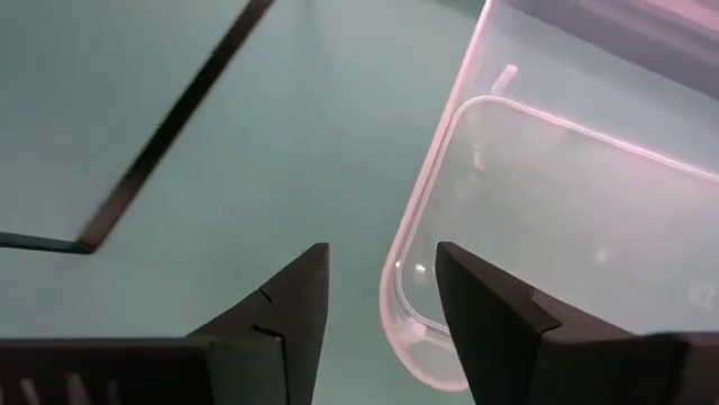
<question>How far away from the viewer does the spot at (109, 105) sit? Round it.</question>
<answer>Depth: 19 cm.</answer>
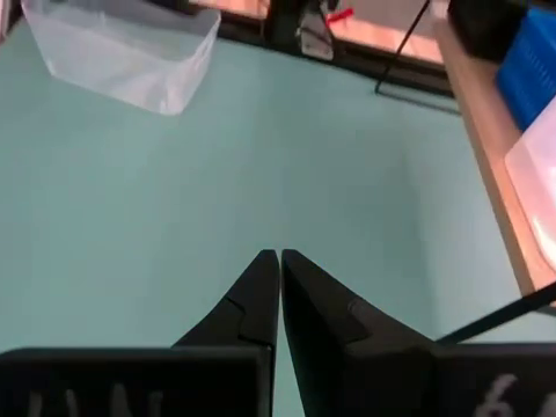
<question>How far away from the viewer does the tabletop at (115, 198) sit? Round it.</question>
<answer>Depth: 37 cm.</answer>
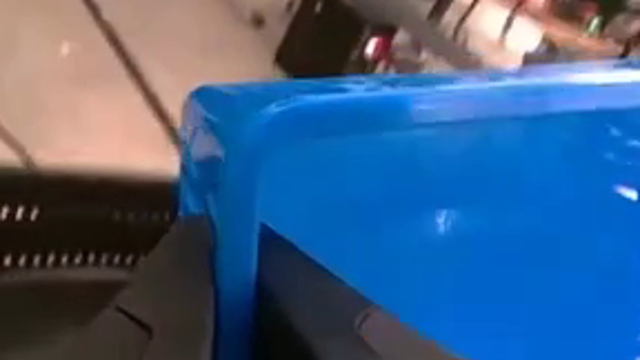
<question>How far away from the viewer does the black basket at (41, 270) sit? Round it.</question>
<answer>Depth: 30 cm.</answer>
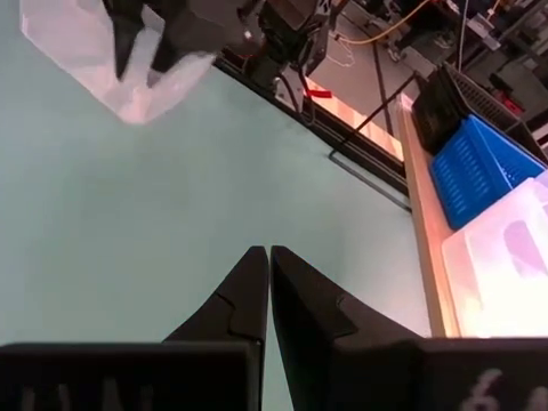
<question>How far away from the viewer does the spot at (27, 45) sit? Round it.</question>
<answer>Depth: 38 cm.</answer>
